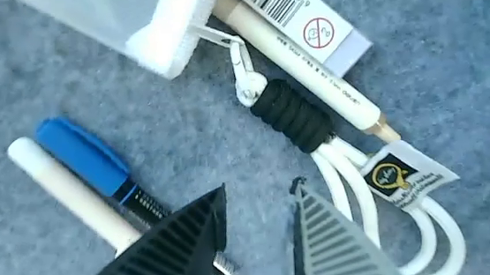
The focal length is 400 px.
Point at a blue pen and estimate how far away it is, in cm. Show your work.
Pixel: (72, 144)
Edges: (91, 185), (116, 153)
Apparent size = sqrt((116 - 91)^2 + (185 - 153)^2) = 41 px
True size ≈ 1.6 cm
Depth = focal length * true size / apparent size = 400 * 1.6 / 41 = 15.6 cm
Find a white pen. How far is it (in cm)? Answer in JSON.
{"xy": [31, 158], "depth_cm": 16.4}
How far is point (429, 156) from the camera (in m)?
0.165
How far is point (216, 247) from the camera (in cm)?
12.1
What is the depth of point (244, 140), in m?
0.166
